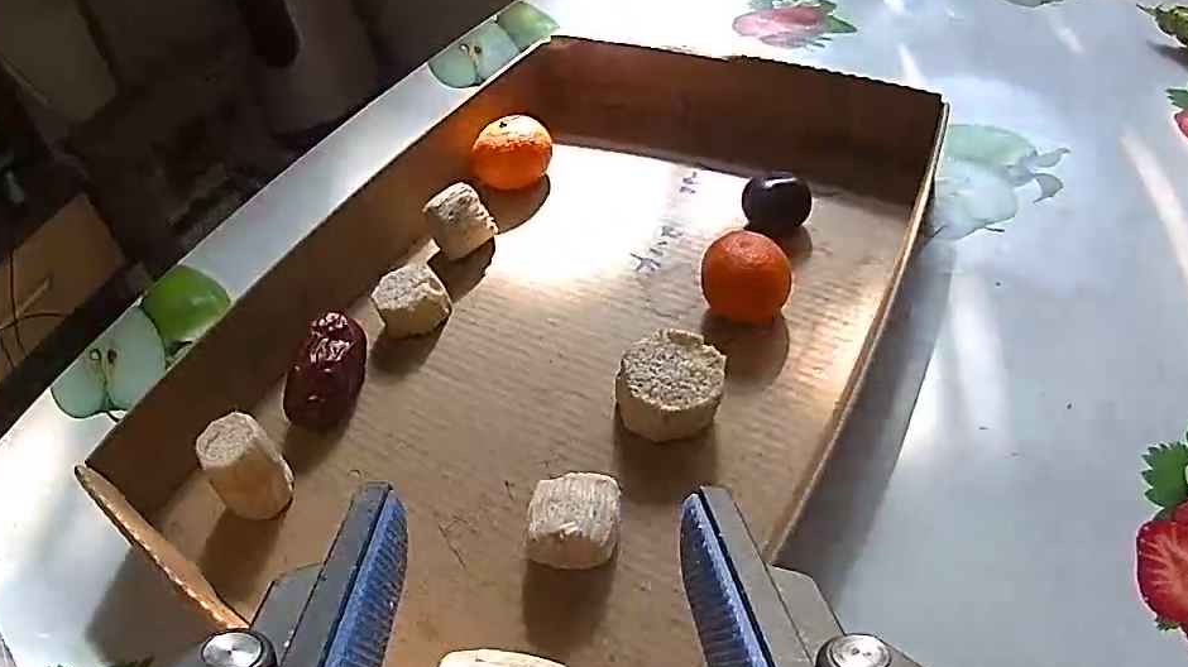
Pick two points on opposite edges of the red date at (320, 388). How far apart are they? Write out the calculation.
True span ~ 4.2 cm
Endpoints: (303, 426), (351, 320)
Apparent span = sqrt((351 - 303)**2 + (426 - 320)**2) = 116 px
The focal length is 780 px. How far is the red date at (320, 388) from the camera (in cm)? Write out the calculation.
Distance = focal length * true span / apparent span = 780 * 4.2 / 116 = 28.2 cm
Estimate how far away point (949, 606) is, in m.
0.178
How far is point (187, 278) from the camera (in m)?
0.329
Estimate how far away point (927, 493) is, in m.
0.205
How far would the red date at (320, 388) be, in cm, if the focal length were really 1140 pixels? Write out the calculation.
Distance = focal length * true span / apparent span = 1140 * 4.2 / 116 = 41.3 cm
